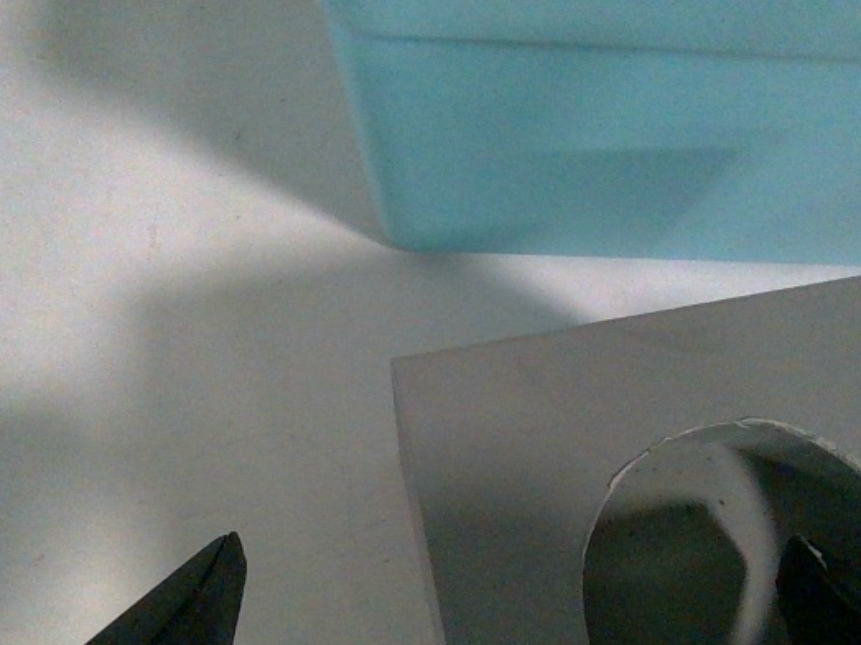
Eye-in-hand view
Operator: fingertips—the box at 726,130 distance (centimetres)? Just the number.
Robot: 8.9
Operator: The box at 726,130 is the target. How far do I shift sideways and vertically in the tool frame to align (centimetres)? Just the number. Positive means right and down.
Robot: 4.5, -5.3
